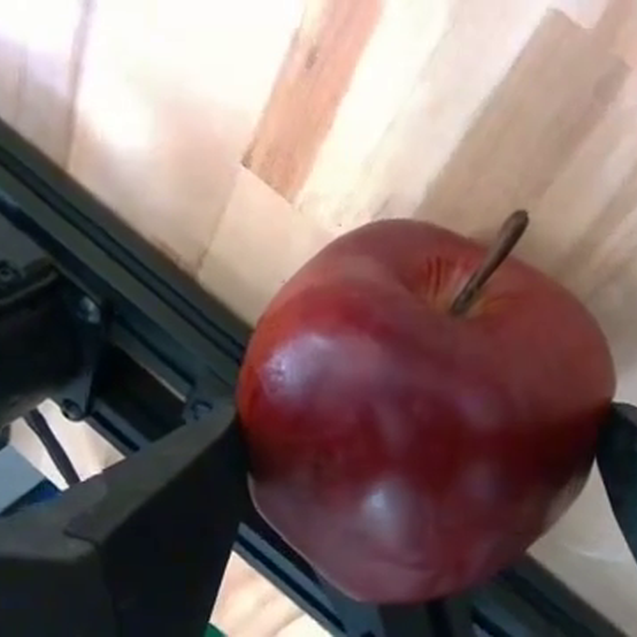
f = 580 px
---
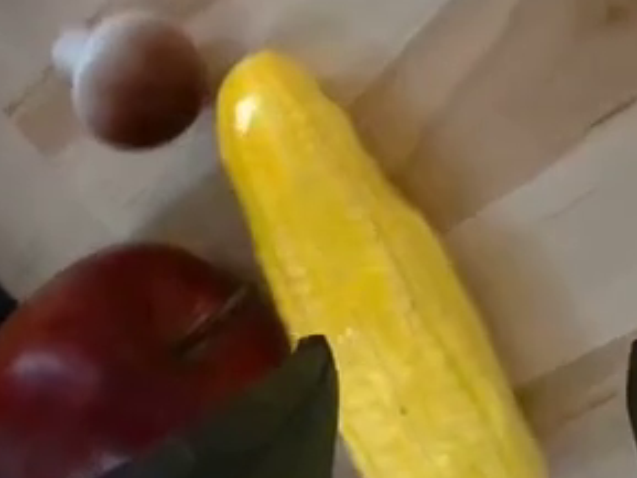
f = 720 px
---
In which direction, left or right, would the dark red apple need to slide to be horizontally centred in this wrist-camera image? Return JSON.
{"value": "right"}
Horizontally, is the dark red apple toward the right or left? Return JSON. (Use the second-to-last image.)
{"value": "right"}
